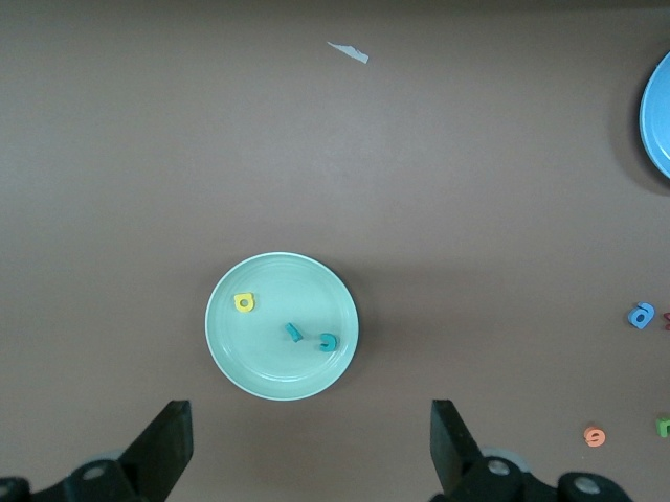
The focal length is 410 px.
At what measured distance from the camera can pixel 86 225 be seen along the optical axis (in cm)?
53.4

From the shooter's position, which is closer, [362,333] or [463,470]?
[463,470]

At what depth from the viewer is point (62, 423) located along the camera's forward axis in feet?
1.879

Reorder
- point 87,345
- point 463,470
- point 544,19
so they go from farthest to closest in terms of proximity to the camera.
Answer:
point 87,345, point 544,19, point 463,470

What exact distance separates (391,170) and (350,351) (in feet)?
0.780

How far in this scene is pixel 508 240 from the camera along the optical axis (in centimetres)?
52.5

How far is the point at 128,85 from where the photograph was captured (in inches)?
20.04

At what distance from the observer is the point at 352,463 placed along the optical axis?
22.52 inches

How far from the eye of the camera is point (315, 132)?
20.18 inches

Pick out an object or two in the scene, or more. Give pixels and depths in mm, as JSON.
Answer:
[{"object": "green plate", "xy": [267, 361], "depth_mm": 546}]

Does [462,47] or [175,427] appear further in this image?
[462,47]

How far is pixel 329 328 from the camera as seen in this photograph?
538 mm

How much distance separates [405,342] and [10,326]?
21.36 inches

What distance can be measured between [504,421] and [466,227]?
0.910 feet

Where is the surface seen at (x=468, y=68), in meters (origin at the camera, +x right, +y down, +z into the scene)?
(0.161, -0.232, 0.499)

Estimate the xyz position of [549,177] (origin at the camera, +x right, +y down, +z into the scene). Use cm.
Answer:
(26.9, -10.0, 51.4)

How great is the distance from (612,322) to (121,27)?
73.8 cm

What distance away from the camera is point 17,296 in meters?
0.549
